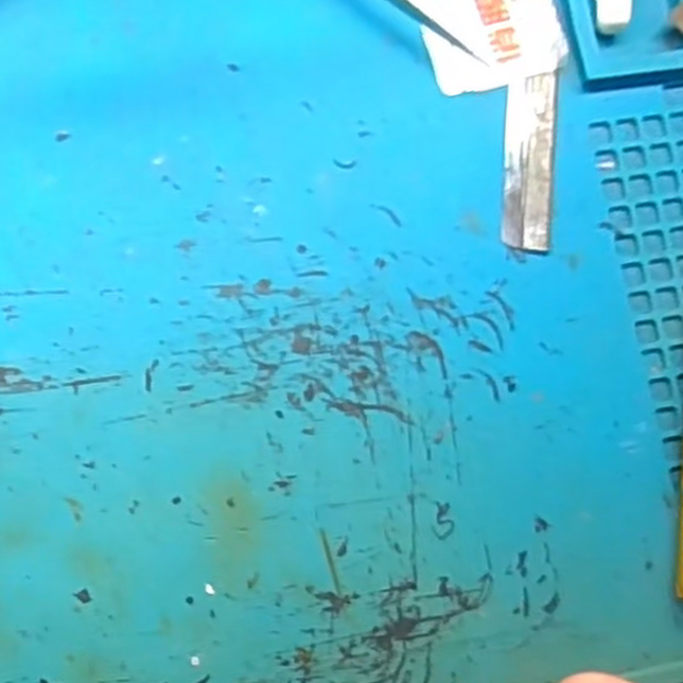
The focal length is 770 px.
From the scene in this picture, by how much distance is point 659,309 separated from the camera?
235 millimetres

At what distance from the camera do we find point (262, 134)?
21.5cm

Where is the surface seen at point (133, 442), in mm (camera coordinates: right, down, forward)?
(-51, 25, 183)

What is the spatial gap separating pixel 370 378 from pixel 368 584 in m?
0.053

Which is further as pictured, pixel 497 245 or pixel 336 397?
pixel 497 245

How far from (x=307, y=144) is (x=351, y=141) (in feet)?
0.040

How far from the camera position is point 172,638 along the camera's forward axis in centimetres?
17.1

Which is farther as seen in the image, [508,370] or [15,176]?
[508,370]

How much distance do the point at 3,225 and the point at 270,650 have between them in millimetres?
125

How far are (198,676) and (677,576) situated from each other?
0.413ft

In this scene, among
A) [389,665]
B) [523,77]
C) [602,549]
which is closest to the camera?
[389,665]

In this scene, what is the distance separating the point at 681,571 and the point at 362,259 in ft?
0.375

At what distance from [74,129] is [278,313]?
0.230 ft

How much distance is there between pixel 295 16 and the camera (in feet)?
0.743

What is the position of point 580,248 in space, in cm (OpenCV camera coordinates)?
(6.1, -2.1, 23.3)

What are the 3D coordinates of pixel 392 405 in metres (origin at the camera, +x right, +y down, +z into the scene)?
(0.012, 0.018, 0.205)

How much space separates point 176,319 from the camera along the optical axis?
195mm

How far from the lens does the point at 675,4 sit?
0.849 feet

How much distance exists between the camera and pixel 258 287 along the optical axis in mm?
204

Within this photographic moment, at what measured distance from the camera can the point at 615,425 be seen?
0.724 ft

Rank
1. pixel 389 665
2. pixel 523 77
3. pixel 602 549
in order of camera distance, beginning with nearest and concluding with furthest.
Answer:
1. pixel 389 665
2. pixel 602 549
3. pixel 523 77

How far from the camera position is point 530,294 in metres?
0.225

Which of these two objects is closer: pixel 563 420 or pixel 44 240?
pixel 44 240
